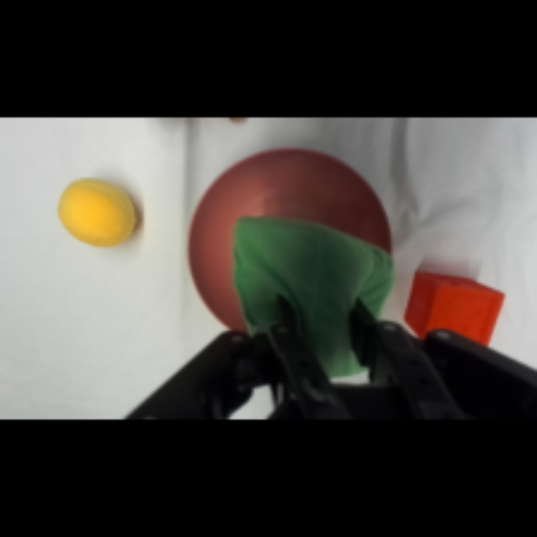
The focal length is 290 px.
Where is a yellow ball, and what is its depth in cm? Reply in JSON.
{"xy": [99, 212], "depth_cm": 26.9}
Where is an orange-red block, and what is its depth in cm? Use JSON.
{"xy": [454, 305], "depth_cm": 25.2}
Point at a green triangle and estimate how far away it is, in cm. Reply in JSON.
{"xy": [315, 286], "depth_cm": 14.6}
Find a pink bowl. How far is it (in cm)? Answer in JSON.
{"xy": [264, 197], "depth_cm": 29.3}
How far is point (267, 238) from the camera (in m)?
0.152
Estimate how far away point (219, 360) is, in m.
0.100
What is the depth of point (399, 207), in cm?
28.9
